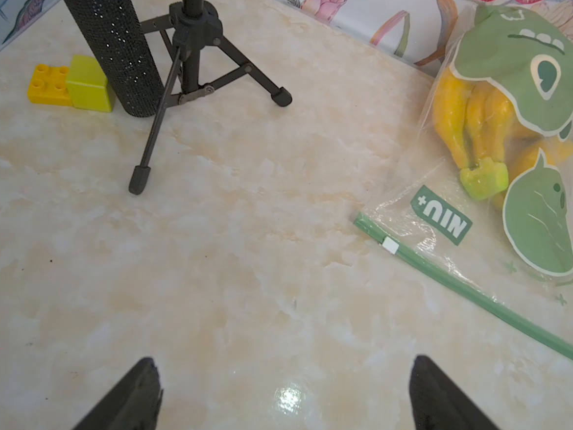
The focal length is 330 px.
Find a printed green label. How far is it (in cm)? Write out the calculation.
Position in the image: (429, 206)
Endpoints: (415, 195), (465, 234)
Apparent size = sqrt((465 - 415)^2 + (234 - 195)^2) = 63 px
True size: about 6.0 cm
Distance = focal length * true size / apparent size = 330 * 6.0 / 63 = 31.4 cm
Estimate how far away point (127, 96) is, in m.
0.265
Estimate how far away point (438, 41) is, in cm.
44.6
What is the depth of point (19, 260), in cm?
21.9
